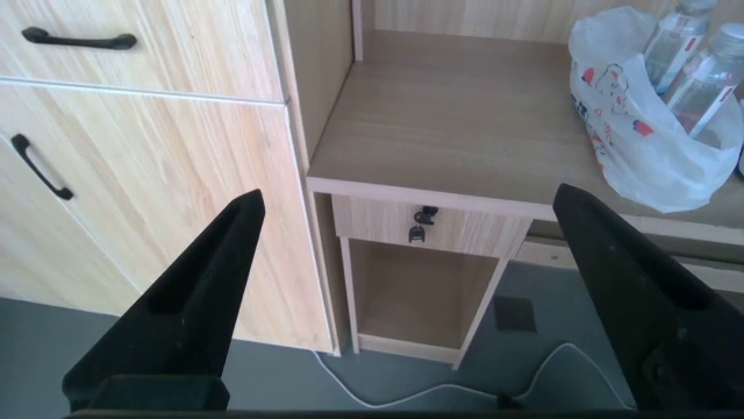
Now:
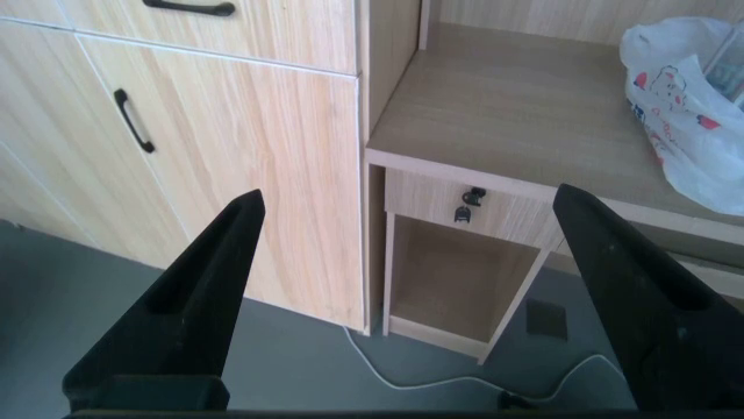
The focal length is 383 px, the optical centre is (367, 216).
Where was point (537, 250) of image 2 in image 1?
[496, 260]
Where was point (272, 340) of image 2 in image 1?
[238, 376]
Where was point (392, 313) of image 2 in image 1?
[360, 332]
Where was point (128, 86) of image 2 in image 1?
[27, 131]
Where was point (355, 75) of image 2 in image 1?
[282, 102]
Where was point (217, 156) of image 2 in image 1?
[147, 197]
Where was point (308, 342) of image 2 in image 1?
[277, 372]
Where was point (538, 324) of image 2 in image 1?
[507, 320]
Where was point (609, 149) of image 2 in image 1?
[556, 152]
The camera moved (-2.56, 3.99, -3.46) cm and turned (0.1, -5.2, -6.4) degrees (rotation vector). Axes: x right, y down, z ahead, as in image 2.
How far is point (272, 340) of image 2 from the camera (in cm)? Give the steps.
Same point in image 1: (238, 376)
Lens distortion: small
Corrected for the turn = (238, 376) rotated by (-0.1, 5.2, 6.4) degrees = (259, 359)
Disparity in y = 359 - 340 = 19 px
Pixels from centre = 359 - 216 = 143 px
Depth = (focal length * move down - pixels from centre * move ahead) / disparity = (383 * 3.99 - 143 * (-3.46)) / 19 = (1528.17 - (-494.78)) / 19 = 2022.95 / 19 = 106.5 cm
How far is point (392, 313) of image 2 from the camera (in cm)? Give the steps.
Same point in image 1: (360, 332)
Lens distortion: small
Corrected for the turn = (360, 332) rotated by (-0.1, 5.2, 6.4) degrees = (382, 333)
Disparity in y = 333 - 313 = 20 px
Pixels from centre = 333 - 216 = 117 px
Depth = (focal length * move down - pixels from centre * move ahead) / disparity = (383 * 3.99 - 117 * (-3.46)) / 20 = (1528.17 - (-404.82)) / 20 = 1932.99 / 20 = 96.6 cm
